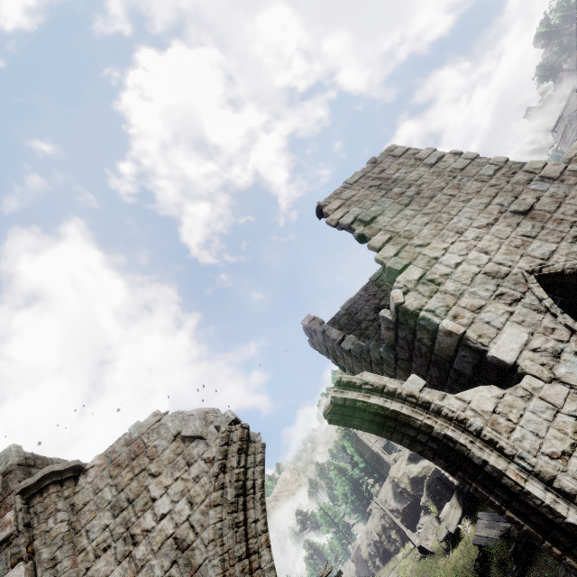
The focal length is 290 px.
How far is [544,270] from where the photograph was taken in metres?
5.53

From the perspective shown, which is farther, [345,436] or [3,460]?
[345,436]

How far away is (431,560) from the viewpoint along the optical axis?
20.2 metres

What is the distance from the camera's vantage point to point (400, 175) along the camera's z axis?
8.95 metres

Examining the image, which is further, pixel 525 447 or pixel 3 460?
pixel 3 460

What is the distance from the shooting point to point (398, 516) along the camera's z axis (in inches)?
1234

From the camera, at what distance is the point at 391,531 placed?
32.8 metres

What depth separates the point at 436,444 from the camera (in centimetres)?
429

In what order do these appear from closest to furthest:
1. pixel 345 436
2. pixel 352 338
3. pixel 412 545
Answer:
pixel 352 338, pixel 412 545, pixel 345 436

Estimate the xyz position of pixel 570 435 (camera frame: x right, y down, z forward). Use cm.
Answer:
(381, 198, 390)

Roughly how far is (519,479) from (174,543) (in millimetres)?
4799

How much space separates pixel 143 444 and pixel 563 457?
649cm

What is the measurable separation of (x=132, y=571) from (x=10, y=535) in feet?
6.85

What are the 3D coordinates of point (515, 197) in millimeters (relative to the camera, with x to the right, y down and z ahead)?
(5538, -2213, 7047)

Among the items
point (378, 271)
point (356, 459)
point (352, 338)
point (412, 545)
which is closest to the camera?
point (352, 338)

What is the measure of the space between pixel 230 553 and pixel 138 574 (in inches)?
57.0

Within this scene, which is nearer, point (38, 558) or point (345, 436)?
point (38, 558)

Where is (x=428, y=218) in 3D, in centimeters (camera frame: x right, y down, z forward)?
(357, -178, 734)

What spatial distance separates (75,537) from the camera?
458 centimetres

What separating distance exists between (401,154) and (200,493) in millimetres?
10632

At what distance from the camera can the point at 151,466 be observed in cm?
502

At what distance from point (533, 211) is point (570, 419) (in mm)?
4747

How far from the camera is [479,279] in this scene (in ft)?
19.0
